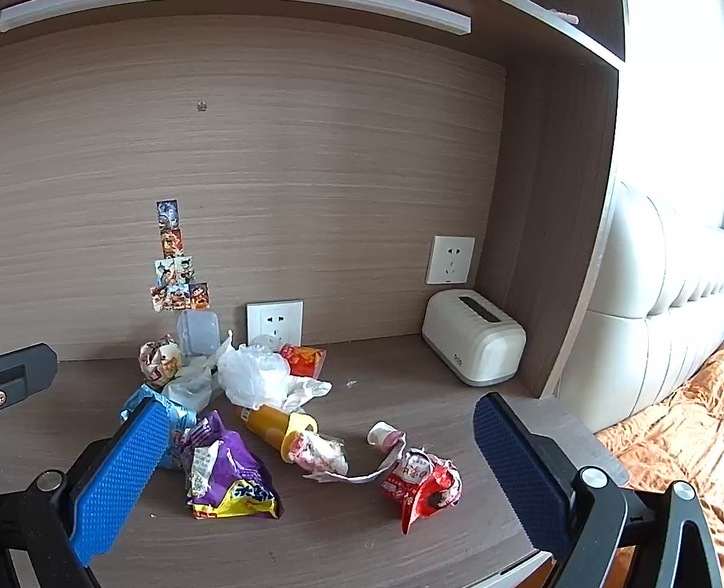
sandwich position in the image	no sandwich in view
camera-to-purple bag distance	0.296 m
